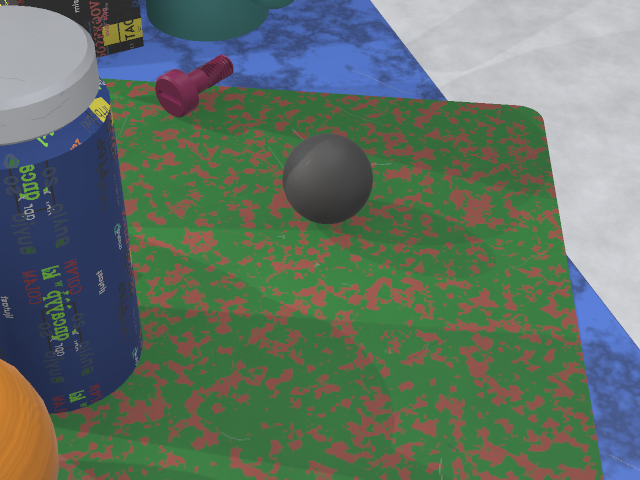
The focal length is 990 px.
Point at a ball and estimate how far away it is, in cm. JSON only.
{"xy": [327, 178], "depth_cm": 41.5}
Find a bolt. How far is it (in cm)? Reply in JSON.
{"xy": [187, 87], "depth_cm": 48.7}
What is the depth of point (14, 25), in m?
0.299
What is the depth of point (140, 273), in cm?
41.6
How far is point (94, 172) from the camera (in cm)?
30.0
